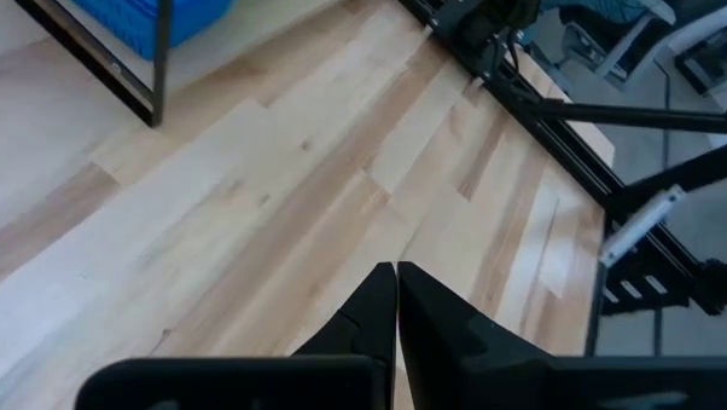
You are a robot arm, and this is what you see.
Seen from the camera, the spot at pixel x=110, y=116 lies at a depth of 31.2 centimeters.
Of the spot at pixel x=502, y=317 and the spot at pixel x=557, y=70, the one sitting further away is the spot at pixel x=557, y=70.
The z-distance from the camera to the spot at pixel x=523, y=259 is 50.8 centimeters.
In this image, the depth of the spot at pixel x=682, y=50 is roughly 437.5 centimeters.
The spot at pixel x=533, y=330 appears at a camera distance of 46.5 centimeters.
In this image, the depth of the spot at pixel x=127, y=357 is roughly 26.5 centimeters.
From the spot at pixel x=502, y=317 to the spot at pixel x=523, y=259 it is 9.7 centimeters.
